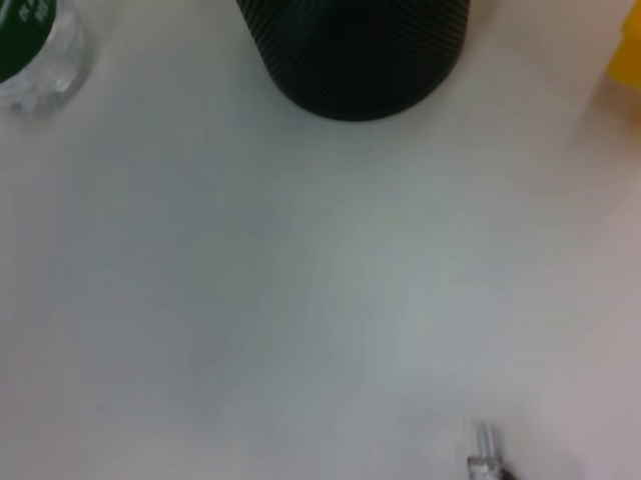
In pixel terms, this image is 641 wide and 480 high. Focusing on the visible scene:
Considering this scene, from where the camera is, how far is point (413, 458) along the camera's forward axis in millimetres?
200

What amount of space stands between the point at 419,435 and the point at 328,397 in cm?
3.3

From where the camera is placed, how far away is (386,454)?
7.94 inches

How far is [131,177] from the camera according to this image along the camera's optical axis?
23.7 cm

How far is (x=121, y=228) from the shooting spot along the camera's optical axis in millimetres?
233

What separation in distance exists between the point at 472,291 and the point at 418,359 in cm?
3.0

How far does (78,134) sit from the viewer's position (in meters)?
0.244

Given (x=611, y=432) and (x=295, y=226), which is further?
(x=295, y=226)

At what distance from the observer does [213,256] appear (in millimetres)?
225

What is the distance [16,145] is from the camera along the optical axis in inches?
9.71

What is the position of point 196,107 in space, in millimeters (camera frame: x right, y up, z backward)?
(-51, 53, -241)

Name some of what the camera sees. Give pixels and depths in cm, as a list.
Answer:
- pen holder [351, 50]: 18.6 cm

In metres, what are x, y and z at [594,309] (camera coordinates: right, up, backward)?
(0.089, -0.023, -0.204)

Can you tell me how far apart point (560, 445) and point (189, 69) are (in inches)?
7.61

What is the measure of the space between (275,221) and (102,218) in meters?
0.068

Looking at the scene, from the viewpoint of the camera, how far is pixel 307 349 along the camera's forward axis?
213 mm
